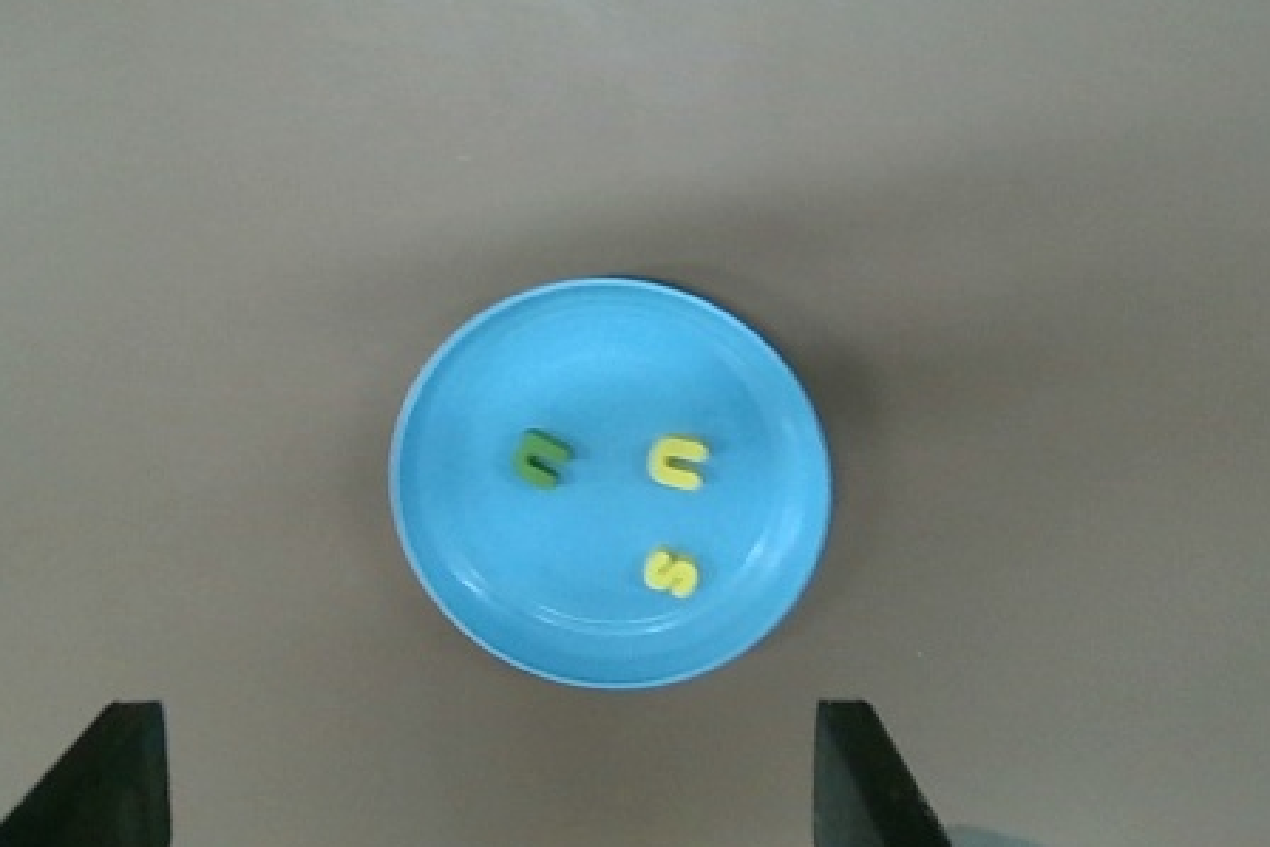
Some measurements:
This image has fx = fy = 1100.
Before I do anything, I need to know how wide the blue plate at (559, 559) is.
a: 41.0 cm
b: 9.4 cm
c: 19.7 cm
c

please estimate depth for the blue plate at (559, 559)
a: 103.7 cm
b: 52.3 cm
b

